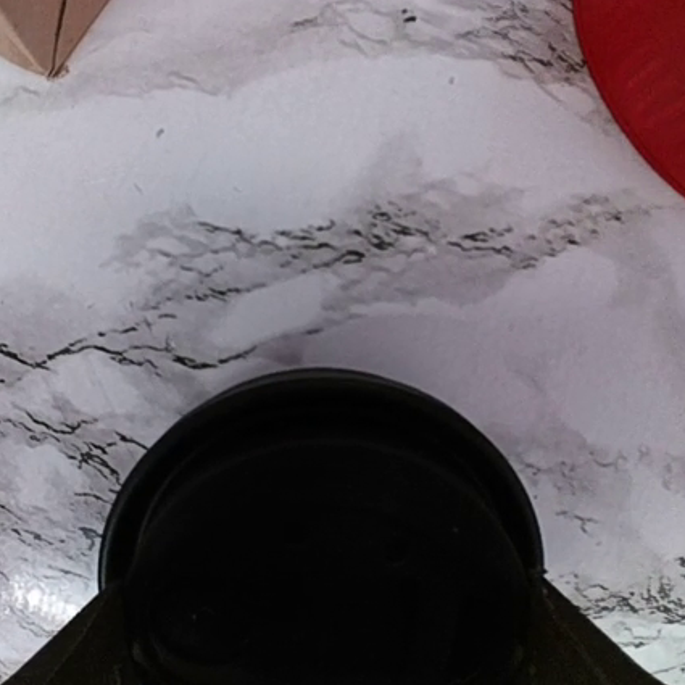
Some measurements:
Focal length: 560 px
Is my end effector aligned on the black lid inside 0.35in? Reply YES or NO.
NO.

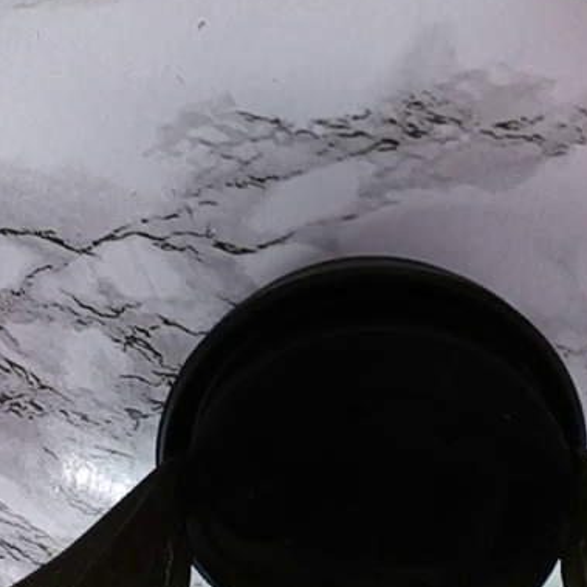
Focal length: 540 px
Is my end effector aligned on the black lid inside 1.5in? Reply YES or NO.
YES.

